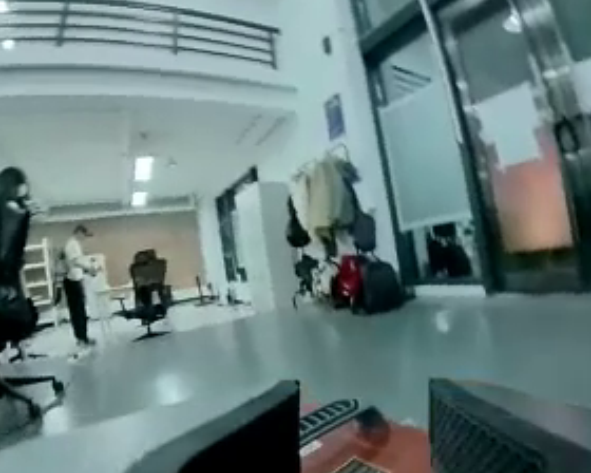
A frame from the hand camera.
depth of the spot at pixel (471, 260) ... 2.5 metres
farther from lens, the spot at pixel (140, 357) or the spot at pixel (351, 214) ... The spot at pixel (351, 214)
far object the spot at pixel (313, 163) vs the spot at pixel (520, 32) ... The spot at pixel (313, 163)
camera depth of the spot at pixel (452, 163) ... 2.5 metres
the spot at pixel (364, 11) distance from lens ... 3.2 metres
